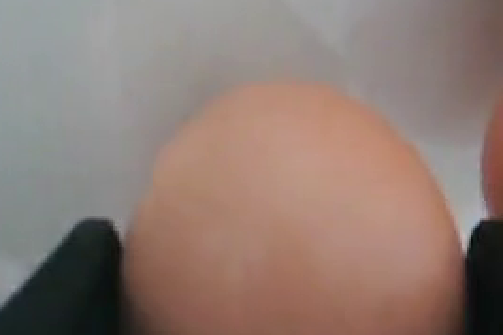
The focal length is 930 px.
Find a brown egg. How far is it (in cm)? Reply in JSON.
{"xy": [292, 264], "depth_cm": 9.4}
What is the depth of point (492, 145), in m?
0.114
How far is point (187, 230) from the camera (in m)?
0.097
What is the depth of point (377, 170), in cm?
10.0
